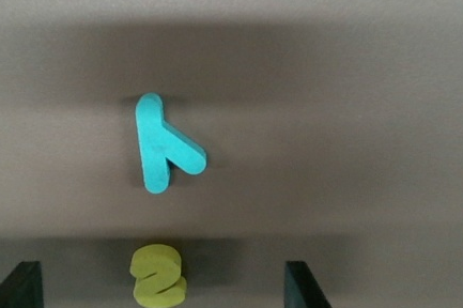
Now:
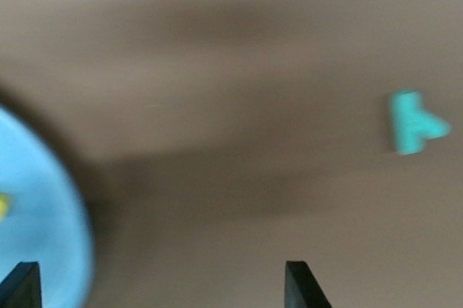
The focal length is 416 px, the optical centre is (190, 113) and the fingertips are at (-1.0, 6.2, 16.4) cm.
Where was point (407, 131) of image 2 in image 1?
[156, 156]
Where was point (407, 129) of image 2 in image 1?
[156, 154]
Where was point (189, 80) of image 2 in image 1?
out of view
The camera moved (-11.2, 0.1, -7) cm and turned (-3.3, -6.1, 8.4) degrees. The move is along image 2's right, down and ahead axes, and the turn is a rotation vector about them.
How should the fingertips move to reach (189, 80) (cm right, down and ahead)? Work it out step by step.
Same point in image 1: out of view, so can't triangulate
Estimated depth ≈ 21.7 cm
Right of the camera = (x - centre x) · depth / focal length = (189 - 190) · 21.7 / 416 = -0.1 cm
Down from the camera = (y - centre y) · depth / focal length = (80 - 113) · 21.7 / 416 = -1.7 cm
From the fingertips = (right, down, depth) - fingertips = (-0.1, -1.7, 21.7) - (-1.0, 6.2, 16.4) = (0.9, -7.9, 5.3) cm
Would closing now pinch that exact spot? no
